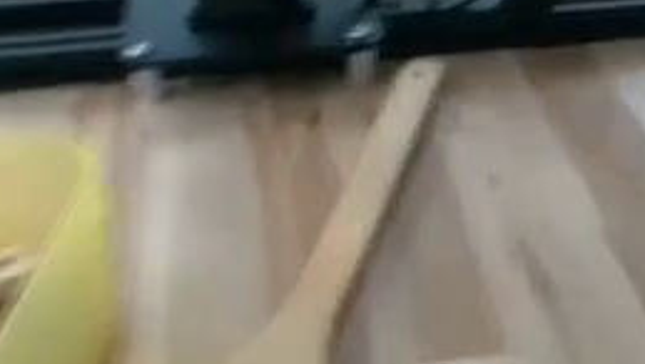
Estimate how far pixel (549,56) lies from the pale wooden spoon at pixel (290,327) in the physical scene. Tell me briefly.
About 23.2 cm, straight-line.
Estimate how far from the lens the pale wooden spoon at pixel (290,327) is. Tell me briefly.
27.7 cm, roughly.
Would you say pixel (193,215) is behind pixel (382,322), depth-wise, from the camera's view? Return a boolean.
true
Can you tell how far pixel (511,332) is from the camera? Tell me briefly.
Depth: 28.0 cm.
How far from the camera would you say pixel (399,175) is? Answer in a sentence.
The camera is 34.7 cm from pixel (399,175).
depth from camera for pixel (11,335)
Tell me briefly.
Roughly 21.9 cm from the viewpoint.
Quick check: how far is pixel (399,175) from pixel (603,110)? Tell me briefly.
Around 11.4 cm, point to point.
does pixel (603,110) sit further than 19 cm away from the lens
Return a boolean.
true
